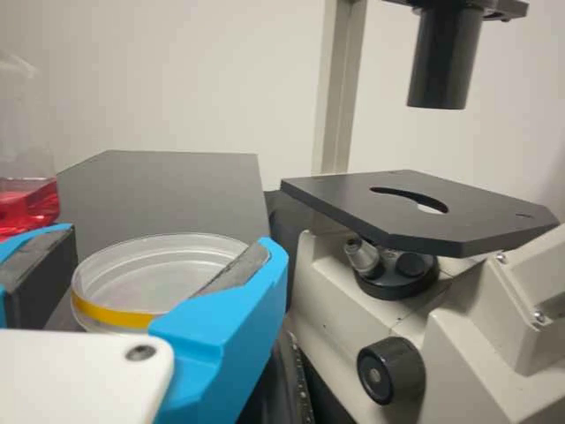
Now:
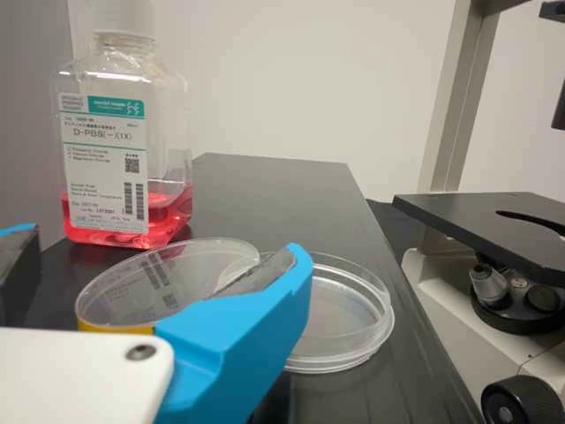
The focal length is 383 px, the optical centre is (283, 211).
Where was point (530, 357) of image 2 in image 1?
[399, 319]
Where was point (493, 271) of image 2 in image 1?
[364, 243]
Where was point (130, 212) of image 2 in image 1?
out of view
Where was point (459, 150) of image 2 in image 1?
[343, 133]
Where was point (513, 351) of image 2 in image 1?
[385, 315]
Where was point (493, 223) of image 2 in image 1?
[364, 199]
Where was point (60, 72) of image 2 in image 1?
out of view
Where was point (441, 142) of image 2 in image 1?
[326, 126]
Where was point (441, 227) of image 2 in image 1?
[317, 206]
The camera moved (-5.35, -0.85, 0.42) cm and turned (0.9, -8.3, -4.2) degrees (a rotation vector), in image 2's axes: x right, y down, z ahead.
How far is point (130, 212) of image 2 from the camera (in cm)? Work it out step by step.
In image 1: out of view, so can't triangulate
Depth: about 26.9 cm
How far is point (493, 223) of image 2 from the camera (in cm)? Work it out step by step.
In image 1: (364, 199)
Lens distortion: small
With the camera's turn undone = (364, 199) rotated by (-0.9, 8.3, 4.2) degrees = (425, 213)
Disparity in x = 425 - 493 = -68 px
Pixels from centre = 425 - 283 = 142 px
Depth = (focal length * move right - pixels from centre * move ahead) / disparity = (383 * (-5.35) - 142 * 0.42) / (-68) = (-2049.05 - 59.64) / (-68) = -2108.69 / (-68) = 31.0 cm
